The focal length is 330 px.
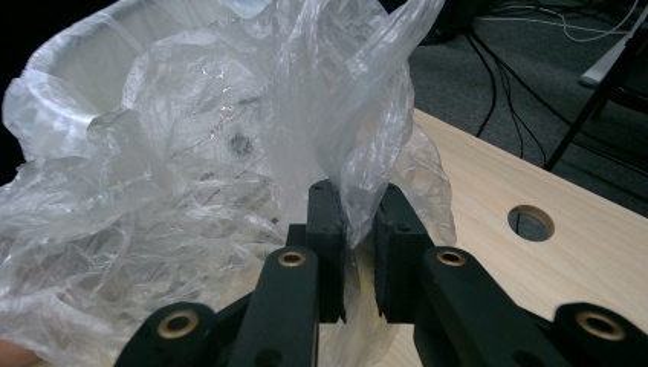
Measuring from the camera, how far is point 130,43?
32.4cm

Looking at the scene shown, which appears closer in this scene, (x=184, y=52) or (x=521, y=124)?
(x=184, y=52)

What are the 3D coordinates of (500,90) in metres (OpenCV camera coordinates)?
(0.748, -0.390, 1.397)

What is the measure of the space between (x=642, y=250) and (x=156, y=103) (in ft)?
1.594

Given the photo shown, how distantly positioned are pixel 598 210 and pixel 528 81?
4.106ft

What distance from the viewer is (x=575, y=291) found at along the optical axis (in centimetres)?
33.8

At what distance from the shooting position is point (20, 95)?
0.807 feet

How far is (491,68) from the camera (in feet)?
4.884

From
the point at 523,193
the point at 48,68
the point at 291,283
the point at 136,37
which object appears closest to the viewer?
the point at 291,283

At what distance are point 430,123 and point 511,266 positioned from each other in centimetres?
23.5

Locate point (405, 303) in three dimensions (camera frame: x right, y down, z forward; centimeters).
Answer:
(1.9, 2.9, 7.9)

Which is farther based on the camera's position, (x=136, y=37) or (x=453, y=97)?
(x=453, y=97)

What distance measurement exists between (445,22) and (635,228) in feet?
4.821

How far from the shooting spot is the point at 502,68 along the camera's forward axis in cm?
148.1

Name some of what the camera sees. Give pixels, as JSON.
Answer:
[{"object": "film", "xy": [231, 190]}]

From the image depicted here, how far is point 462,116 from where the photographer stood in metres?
1.337

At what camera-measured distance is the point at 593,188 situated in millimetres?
1090

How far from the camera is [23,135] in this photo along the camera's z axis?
9.82 inches
